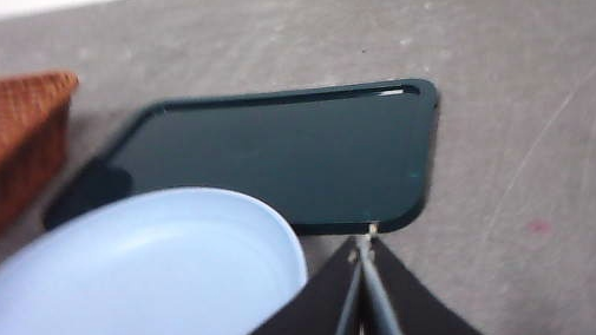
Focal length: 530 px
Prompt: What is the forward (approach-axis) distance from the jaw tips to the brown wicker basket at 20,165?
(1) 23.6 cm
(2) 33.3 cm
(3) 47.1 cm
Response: (1)

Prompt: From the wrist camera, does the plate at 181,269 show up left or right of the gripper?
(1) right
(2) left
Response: (2)

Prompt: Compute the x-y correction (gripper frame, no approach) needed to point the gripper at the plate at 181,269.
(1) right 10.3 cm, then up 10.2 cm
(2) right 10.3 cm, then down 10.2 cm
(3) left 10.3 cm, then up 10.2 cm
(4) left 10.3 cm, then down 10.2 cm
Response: (4)

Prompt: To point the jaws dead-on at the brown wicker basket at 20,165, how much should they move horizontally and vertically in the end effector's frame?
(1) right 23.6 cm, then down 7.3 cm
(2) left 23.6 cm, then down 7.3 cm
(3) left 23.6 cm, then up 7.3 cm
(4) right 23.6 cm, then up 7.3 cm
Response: (2)

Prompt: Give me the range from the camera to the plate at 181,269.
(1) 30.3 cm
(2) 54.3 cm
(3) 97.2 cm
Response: (1)

